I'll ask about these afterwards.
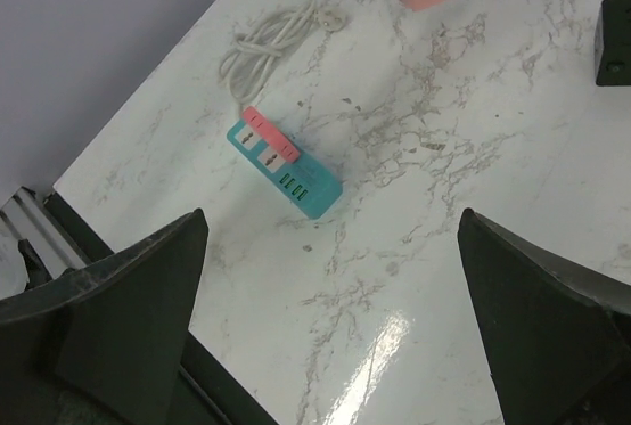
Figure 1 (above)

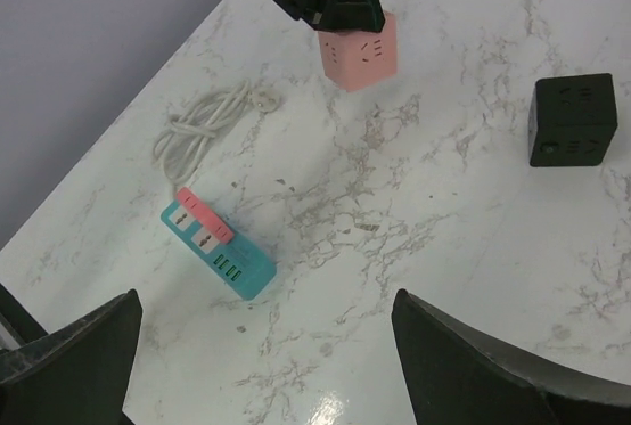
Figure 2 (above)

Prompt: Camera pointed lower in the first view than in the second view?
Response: yes

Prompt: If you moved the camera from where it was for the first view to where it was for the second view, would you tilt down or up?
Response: up

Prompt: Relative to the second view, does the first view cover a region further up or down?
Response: down

